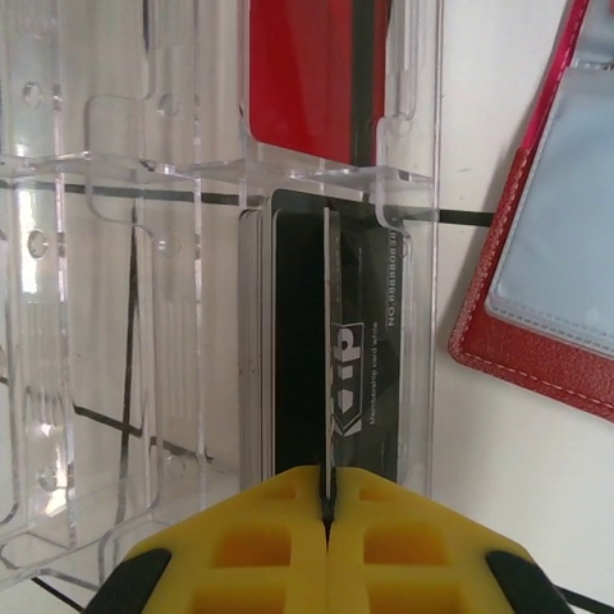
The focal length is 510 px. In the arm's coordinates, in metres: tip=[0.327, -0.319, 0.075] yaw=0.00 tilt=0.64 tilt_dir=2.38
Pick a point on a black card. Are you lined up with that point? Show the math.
Black card: pixel (362, 385)
Where the gripper would land if lowered vertically: (427, 419)
Error right in the image: about -0.009 m
Error up in the image: about 0.014 m
Image right, in the arm's axes = (cos(yaw), sin(yaw)) = (cos(0.00), sin(0.00)) = (1.000, 0.000)
Image up, in the arm's axes = (-sin(yaw), cos(yaw)) = (0.000, 1.000)
Move = error right * image right + error up * image up = -0.009 * (1.000, 0.000) + 0.014 * (0.000, 1.000) = (-0.009, 0.014) m
Goal = tip + move = (0.327, -0.319) + (-0.009, 0.014) = (0.318, -0.305) m
Length of the move = sqrt((-0.009)^2 + 0.014^2) = 0.017 m
Lined up (within 0.02 m)? 0.017 < 0.02, so yes
